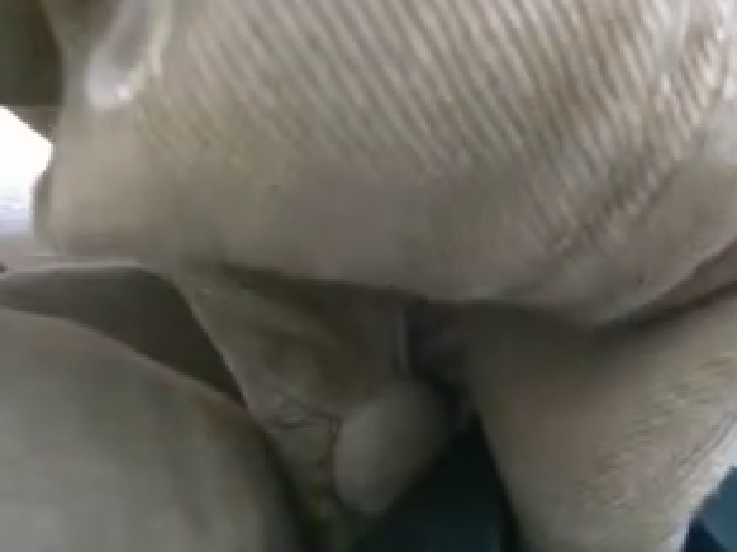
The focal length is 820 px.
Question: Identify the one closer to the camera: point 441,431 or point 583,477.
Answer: point 583,477

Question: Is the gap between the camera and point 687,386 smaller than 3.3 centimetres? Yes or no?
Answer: no

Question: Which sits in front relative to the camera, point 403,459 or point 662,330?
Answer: point 662,330

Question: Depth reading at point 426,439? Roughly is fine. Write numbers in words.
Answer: nine centimetres

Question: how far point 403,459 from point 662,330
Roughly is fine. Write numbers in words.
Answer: four centimetres

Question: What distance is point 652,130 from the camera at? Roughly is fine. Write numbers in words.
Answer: five centimetres

